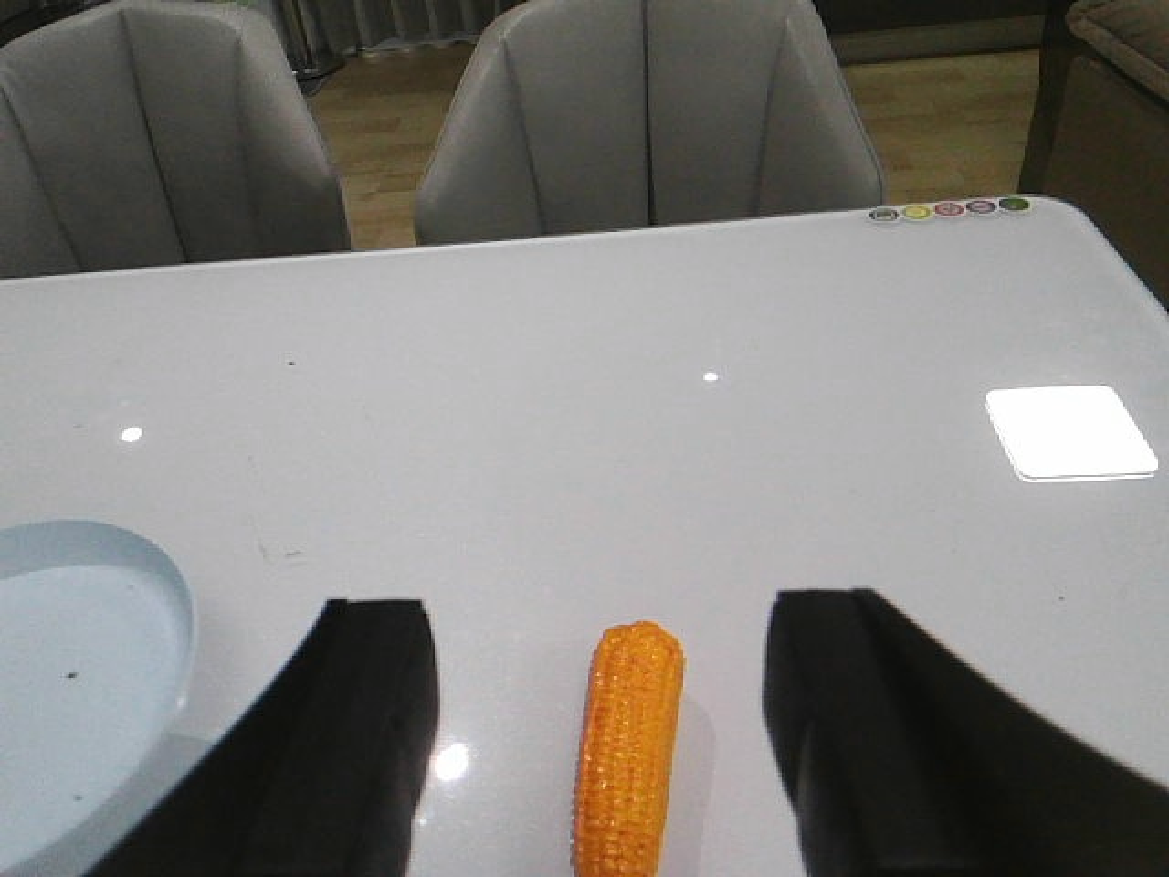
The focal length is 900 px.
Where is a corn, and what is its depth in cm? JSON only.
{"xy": [627, 748], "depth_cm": 39.8}
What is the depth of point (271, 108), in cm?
105.0
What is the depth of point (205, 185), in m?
1.146
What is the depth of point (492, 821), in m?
0.423
